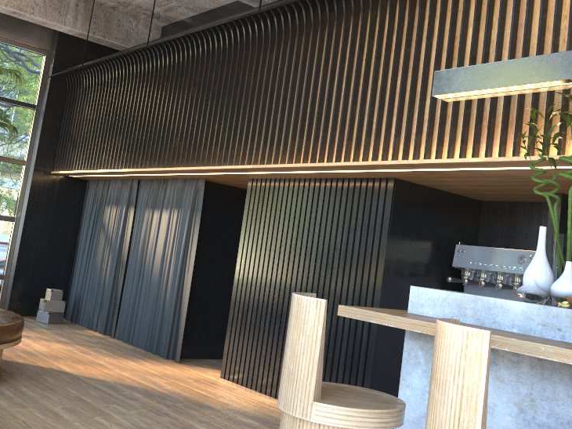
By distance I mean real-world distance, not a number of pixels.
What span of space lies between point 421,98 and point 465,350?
2.92 m

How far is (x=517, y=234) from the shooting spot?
609cm

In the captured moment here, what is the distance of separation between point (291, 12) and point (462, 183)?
2.19 metres

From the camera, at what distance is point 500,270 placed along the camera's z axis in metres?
5.59

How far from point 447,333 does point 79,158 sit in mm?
7958

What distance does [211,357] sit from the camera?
27.1ft

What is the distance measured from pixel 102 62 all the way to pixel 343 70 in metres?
4.58

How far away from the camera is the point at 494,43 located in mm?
4524

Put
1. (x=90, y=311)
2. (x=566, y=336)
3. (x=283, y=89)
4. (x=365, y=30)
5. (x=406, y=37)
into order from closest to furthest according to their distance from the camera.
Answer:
(x=566, y=336) < (x=406, y=37) < (x=365, y=30) < (x=283, y=89) < (x=90, y=311)

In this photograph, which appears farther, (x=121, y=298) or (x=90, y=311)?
(x=90, y=311)

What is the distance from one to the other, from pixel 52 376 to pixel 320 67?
3.52 metres

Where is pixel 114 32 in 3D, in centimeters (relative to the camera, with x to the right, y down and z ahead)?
(-246, -260, 990)

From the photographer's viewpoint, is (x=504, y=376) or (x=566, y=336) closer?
(x=566, y=336)

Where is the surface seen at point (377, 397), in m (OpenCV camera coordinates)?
(0.40, 0.80, 3.09)

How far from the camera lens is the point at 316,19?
595cm

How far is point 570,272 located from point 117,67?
6.92 meters

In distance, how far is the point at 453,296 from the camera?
372cm

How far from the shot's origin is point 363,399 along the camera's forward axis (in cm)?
299

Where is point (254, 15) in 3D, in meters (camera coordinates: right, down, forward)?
(-0.30, -1.89, 6.52)

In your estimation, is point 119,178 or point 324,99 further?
point 119,178

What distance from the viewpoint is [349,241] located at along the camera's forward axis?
19.6 feet

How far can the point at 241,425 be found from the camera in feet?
17.4

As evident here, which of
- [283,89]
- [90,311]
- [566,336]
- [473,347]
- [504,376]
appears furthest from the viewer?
[90,311]
